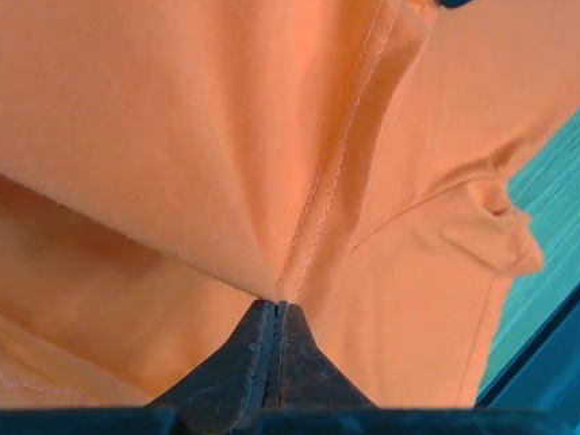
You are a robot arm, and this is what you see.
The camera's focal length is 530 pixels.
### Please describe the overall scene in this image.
A piece of orange fabric with visible stitched seams fills most of the view, lying in folds over a teal surface. Dark gripper fingers extend from the bottom edge, and their tips meet at the fabric. A dark blue edge is visible at the lower right.

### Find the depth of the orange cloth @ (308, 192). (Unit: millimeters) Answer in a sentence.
Looking through the camera, the orange cloth @ (308, 192) is about 232 mm away.

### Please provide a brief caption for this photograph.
Gripper at an orange fabric fold

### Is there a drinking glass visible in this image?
No, there is no drinking glass visible in this image.

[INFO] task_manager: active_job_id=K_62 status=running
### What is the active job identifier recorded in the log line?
K_62

